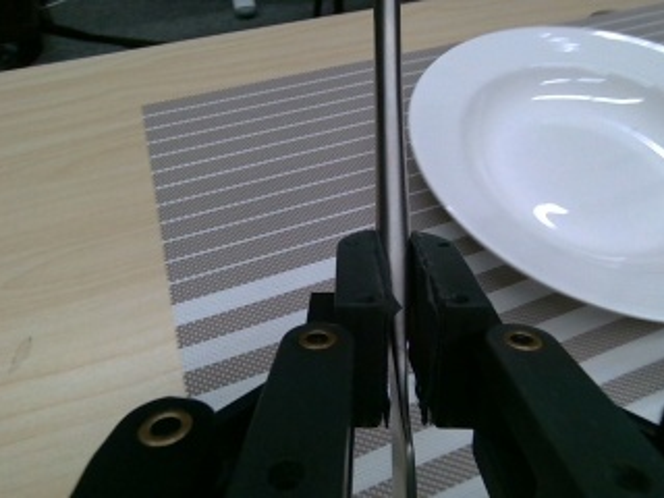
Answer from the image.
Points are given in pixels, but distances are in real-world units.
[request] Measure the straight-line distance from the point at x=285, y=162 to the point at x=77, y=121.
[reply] approx. 5.3 in
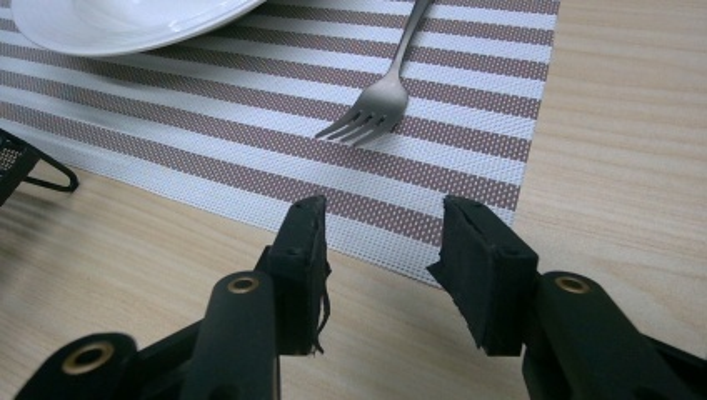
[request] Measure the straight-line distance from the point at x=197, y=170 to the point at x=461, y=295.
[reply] approx. 5.4 in
